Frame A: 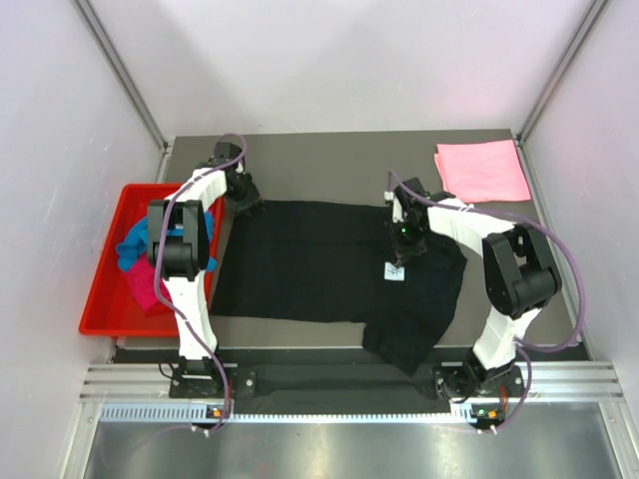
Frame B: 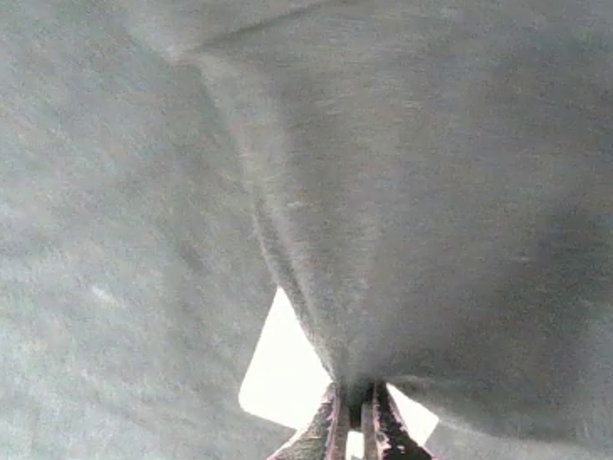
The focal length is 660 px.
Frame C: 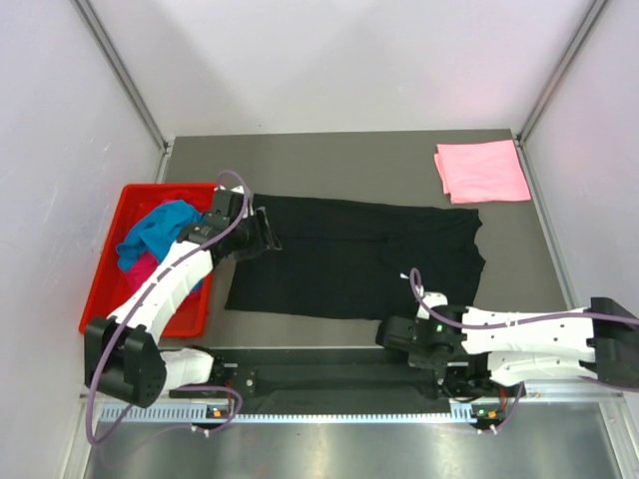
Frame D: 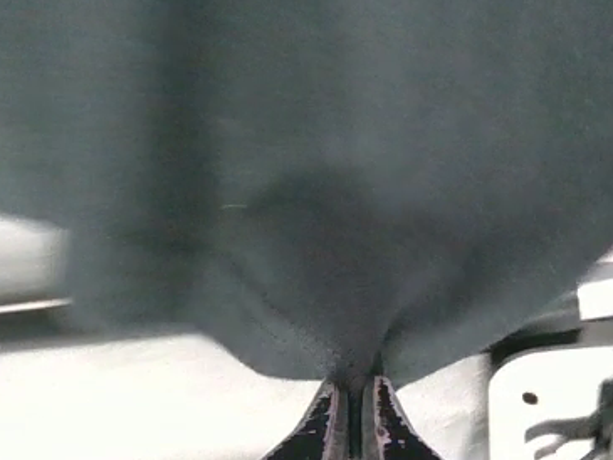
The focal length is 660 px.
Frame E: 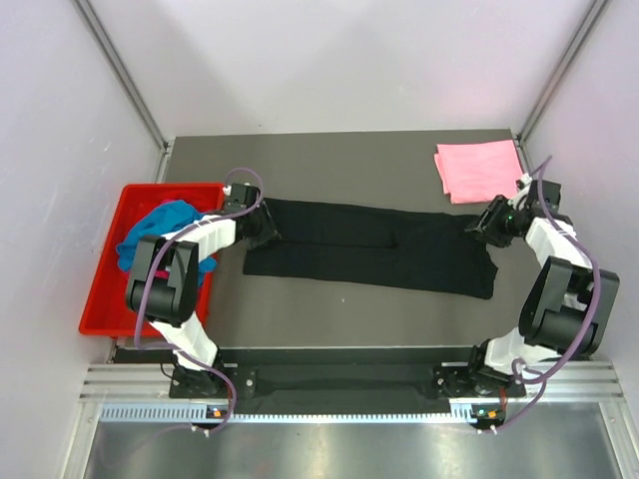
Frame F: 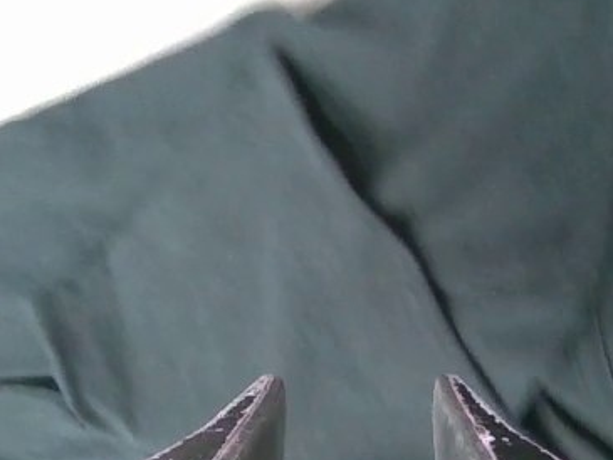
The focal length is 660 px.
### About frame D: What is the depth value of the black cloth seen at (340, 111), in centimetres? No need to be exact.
Close to 14 centimeters.

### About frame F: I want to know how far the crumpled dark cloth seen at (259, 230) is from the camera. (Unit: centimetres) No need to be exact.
Roughly 24 centimeters.

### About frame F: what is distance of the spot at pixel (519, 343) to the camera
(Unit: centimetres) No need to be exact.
18 centimeters or so.

